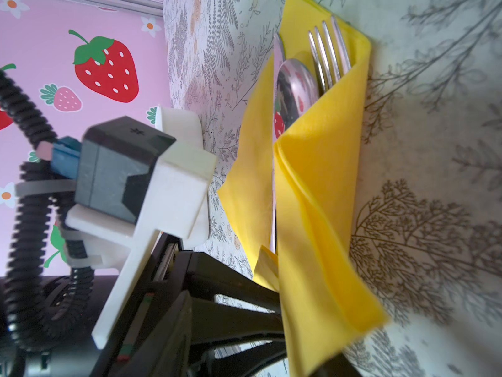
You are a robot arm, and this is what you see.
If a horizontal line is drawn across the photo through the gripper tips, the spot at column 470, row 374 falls below it.
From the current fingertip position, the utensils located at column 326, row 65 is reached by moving 5 centimeters right, 9 centimeters up and 6 centimeters forward.
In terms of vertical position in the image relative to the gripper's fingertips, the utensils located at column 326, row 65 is further up.
